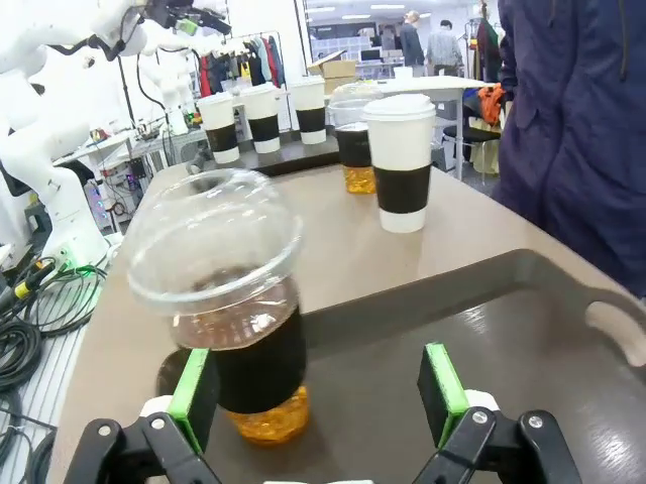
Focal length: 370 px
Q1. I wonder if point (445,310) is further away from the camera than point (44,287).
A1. No

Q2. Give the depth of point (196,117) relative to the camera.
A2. The camera is separated from point (196,117) by 251.1cm.

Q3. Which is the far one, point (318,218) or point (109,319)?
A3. Of point (318,218) and point (109,319), the more distant from the viewpoint is point (318,218).

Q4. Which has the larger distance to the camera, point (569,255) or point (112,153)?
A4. Given point (569,255) and point (112,153), the farther one from the lens is point (112,153).

